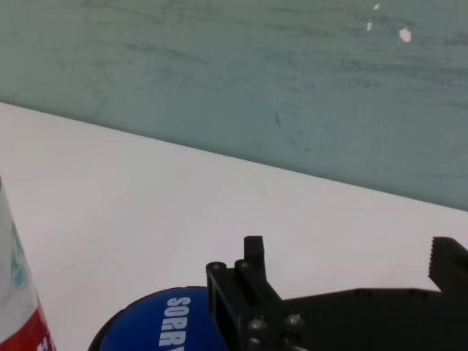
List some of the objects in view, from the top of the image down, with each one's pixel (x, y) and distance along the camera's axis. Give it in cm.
- blue round lid: [175, 319], 18.8 cm
- white and red bottle: [23, 326], 12.4 cm

